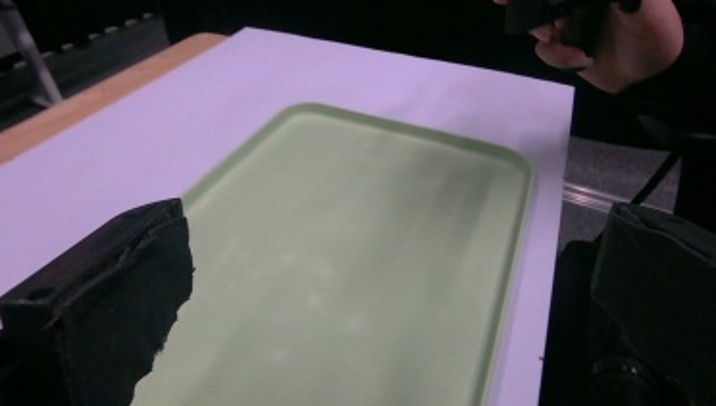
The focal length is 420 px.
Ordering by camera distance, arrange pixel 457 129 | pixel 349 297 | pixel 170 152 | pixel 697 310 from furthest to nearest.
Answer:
pixel 457 129 > pixel 170 152 > pixel 349 297 > pixel 697 310

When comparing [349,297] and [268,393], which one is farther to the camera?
[349,297]

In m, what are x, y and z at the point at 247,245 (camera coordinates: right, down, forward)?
(-0.086, 0.033, 0.324)

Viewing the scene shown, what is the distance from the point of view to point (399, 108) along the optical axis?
486 mm

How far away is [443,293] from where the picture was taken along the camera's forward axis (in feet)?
0.965

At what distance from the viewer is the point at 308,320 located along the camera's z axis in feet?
0.907

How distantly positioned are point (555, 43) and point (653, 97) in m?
0.097

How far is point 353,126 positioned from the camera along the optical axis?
454 mm

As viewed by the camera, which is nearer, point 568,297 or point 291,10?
point 568,297

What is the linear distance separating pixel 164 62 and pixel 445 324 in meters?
0.555

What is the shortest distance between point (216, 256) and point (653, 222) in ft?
0.950

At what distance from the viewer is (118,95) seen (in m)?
0.539

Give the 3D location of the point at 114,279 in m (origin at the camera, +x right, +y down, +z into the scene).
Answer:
(-0.038, 0.012, 0.064)

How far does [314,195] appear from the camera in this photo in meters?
0.369

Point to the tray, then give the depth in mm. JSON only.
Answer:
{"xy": [349, 287], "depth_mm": 296}

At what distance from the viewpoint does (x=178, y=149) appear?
1.388 ft

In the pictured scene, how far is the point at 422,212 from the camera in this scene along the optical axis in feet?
1.162

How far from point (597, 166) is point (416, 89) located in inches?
34.47
